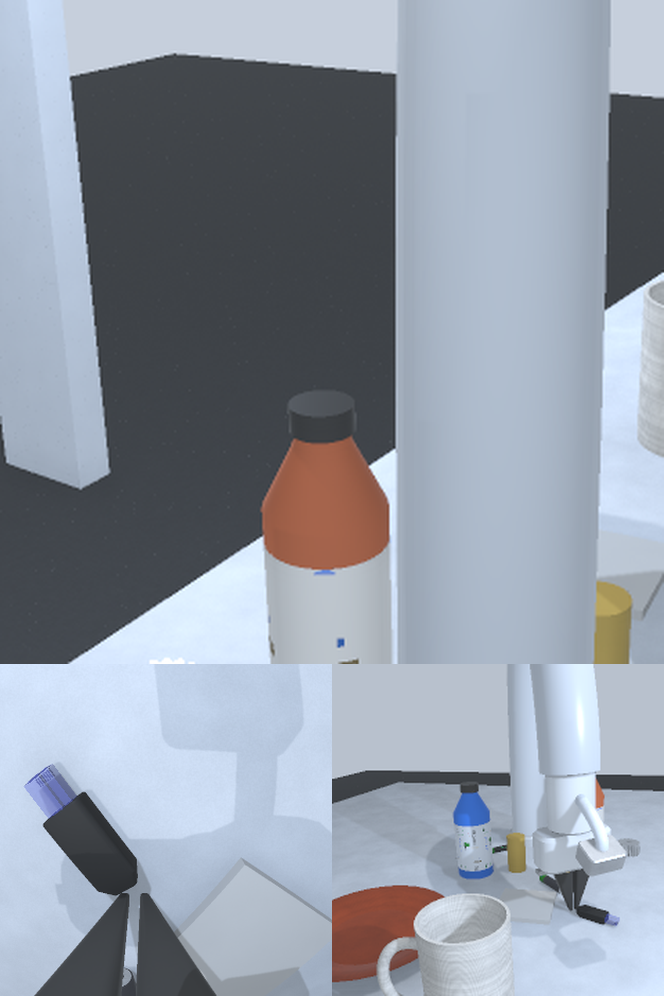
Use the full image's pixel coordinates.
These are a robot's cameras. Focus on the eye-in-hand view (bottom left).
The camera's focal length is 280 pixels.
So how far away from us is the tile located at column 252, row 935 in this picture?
I'd say 12.2 centimeters.
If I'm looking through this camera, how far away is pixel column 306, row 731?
It's 9.4 centimeters away.
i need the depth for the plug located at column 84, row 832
About 9.3 centimeters from the camera.
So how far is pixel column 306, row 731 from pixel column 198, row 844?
Around 6.1 centimeters, point to point.
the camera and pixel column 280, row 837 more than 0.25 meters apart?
no
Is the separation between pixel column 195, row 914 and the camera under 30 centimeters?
yes
